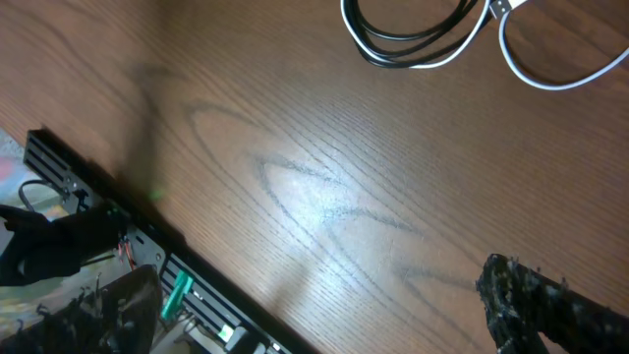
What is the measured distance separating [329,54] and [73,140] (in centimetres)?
41.3

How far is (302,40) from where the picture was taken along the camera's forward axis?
311mm

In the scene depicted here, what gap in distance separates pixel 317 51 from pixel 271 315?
0.31m

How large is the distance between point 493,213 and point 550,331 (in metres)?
0.24

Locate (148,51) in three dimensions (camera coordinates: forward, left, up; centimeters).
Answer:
(38.3, 19.7, 14.9)

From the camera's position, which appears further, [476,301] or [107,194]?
[107,194]

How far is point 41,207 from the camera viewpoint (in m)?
0.46

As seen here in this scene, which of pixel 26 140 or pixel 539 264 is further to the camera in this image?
pixel 26 140

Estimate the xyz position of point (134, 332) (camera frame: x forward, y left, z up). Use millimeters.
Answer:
(83, 47, -42)

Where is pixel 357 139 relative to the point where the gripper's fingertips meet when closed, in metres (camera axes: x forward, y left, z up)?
(0.216, -0.045, 0.070)

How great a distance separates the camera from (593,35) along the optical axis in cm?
23.0

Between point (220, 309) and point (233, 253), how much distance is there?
2.94 inches

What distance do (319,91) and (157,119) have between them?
220 millimetres

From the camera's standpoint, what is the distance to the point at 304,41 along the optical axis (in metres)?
0.31

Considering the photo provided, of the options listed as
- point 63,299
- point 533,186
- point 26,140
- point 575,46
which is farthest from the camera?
point 26,140

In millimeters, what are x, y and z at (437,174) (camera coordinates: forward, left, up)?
(290, -115, 1)

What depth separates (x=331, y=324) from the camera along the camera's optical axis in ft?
1.21

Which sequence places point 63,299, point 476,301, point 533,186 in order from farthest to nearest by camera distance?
point 63,299 > point 476,301 > point 533,186

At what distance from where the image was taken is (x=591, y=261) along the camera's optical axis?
0.852 feet

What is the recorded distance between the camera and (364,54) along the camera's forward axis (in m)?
0.29

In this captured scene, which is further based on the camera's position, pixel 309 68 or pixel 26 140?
pixel 26 140

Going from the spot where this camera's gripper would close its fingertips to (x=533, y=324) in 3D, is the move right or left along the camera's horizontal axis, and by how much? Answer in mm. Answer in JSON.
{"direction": "right", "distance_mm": 51}

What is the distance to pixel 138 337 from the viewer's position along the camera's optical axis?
8.4 centimetres

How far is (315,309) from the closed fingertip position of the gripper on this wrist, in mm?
303

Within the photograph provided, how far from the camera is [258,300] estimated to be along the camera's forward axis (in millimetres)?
401

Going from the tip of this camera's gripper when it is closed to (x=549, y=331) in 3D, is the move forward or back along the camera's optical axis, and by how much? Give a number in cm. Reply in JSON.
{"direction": "back", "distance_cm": 2.7}

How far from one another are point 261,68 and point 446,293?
0.962 ft
